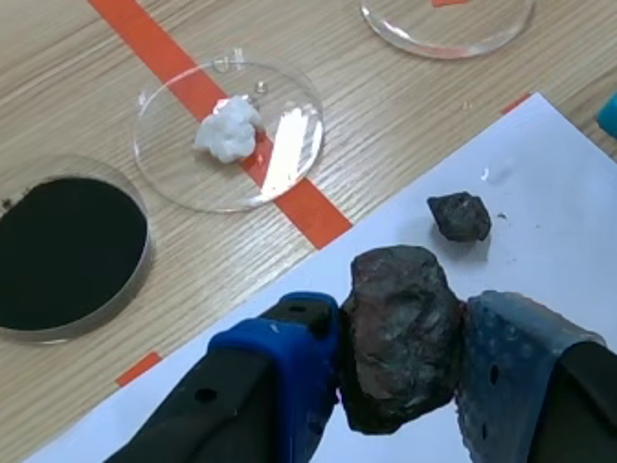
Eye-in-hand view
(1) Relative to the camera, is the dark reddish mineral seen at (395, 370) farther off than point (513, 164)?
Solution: No
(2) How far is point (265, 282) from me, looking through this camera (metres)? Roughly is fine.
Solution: 0.31 metres
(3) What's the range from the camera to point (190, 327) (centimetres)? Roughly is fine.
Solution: 30 centimetres
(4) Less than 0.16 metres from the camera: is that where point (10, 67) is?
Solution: No
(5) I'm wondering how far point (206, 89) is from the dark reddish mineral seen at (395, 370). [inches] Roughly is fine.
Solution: 10 inches
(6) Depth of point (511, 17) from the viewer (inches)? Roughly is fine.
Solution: 15 inches
